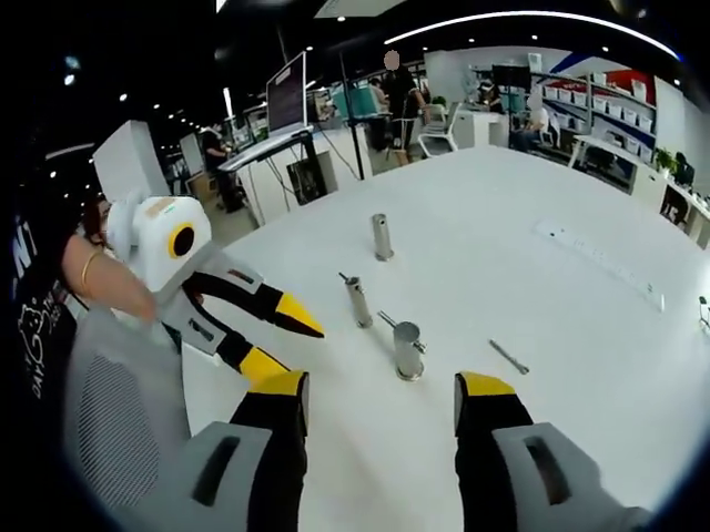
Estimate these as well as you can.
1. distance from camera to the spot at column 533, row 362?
0.175 m
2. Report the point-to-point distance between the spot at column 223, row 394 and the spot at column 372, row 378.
0.172 m
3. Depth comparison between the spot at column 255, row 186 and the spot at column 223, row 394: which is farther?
the spot at column 255, row 186
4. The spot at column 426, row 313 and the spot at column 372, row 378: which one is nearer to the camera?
the spot at column 372, row 378
